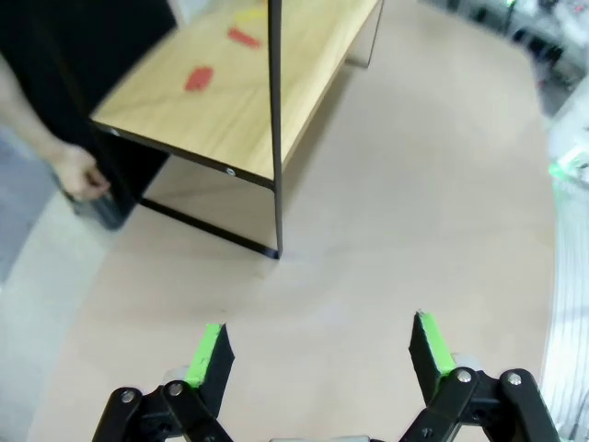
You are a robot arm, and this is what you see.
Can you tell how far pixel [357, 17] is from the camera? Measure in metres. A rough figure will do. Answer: 0.35 metres
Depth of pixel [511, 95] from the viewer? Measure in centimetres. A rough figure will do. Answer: 56 centimetres
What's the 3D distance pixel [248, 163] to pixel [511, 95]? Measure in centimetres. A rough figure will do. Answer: 63 centimetres
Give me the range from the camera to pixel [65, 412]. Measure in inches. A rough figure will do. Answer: 11 inches
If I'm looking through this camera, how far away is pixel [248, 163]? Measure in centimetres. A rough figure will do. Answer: 25 centimetres
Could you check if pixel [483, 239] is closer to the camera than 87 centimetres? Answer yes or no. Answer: yes
